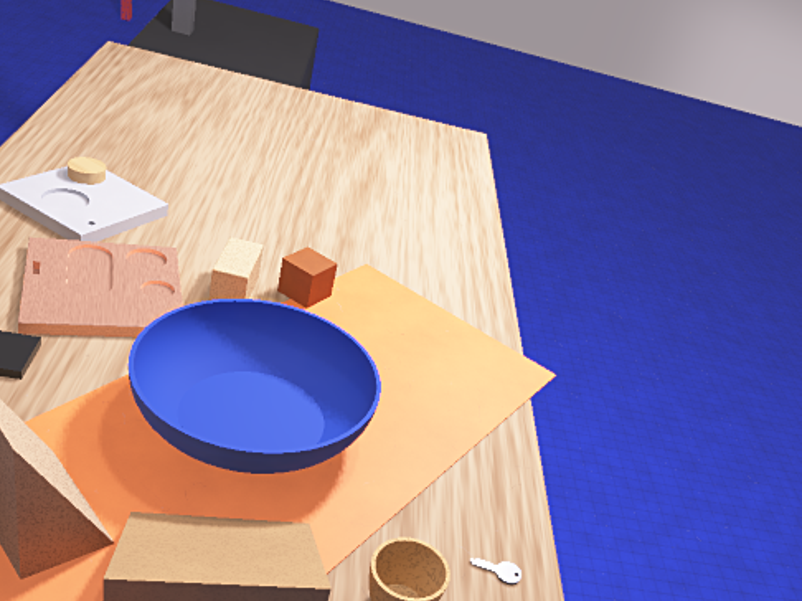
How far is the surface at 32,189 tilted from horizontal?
around 1°
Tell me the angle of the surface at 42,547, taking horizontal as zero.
around 90°
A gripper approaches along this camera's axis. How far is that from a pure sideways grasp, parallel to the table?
around 31°
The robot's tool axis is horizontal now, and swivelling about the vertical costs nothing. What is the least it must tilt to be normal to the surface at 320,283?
around 1°
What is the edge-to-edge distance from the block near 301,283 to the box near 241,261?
around 1 inch
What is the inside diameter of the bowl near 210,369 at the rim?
around 7 inches
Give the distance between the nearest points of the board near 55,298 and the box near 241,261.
around 1 inch
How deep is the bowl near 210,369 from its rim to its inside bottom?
around 2 inches
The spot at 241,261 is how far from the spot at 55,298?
around 7 inches
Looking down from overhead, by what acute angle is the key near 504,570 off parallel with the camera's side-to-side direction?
around 6°
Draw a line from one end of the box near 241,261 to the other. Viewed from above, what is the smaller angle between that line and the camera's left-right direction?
around 85°
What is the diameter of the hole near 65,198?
around 2 inches
